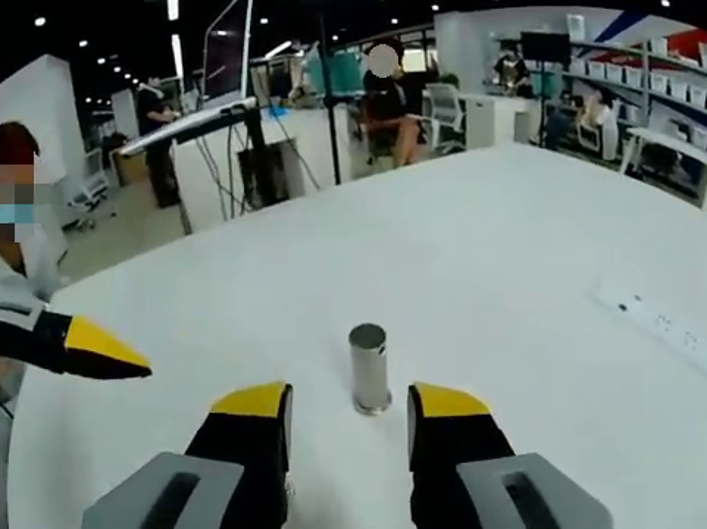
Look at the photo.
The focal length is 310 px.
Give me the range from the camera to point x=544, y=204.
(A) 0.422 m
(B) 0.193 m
A

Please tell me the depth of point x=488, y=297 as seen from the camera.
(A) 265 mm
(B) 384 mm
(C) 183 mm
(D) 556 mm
A

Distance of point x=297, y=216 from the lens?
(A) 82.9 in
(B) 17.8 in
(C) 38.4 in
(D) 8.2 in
B

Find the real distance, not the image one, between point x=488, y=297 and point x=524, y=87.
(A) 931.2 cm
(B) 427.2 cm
B

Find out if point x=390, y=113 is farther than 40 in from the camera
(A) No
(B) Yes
B

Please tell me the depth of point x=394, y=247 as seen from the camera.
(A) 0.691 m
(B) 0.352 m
B

